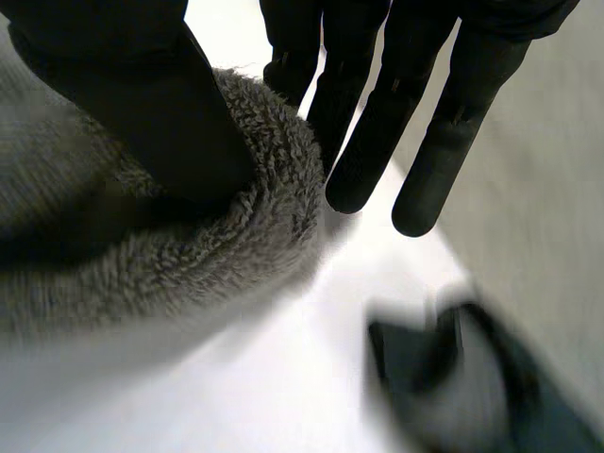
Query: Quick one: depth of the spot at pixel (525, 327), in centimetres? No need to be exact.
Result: 61 centimetres
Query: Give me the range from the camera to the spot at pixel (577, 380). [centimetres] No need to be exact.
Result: 59 centimetres
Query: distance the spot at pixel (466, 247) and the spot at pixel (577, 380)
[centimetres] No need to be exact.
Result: 27 centimetres
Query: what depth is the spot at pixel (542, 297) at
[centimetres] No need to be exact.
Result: 58 centimetres
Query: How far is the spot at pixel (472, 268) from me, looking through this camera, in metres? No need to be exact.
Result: 0.63 metres
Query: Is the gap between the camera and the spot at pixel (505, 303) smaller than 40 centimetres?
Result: No
